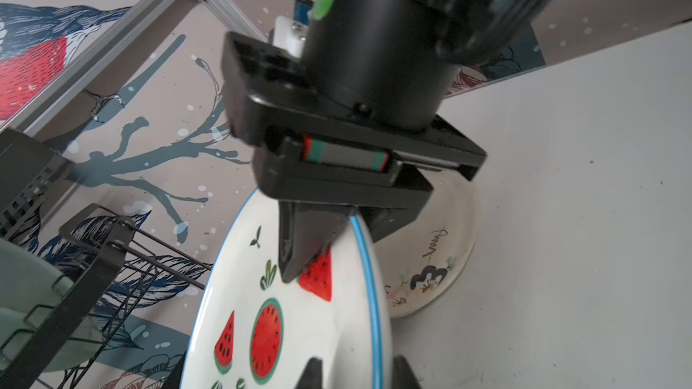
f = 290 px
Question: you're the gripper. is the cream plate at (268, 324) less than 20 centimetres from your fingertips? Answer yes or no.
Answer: yes

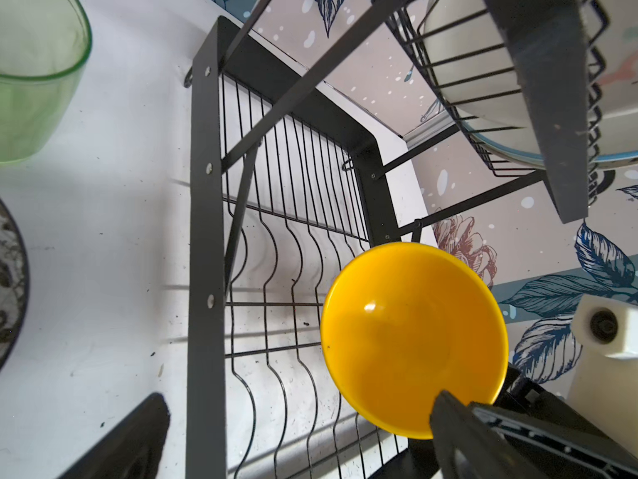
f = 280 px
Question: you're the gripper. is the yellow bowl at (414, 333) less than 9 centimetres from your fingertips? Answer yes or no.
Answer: no

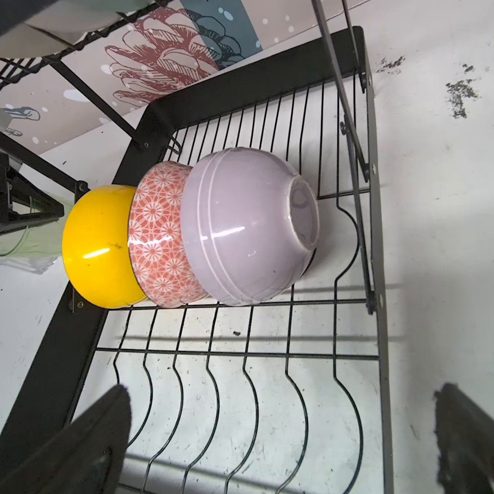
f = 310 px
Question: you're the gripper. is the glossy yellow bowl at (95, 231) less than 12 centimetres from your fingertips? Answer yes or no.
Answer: no

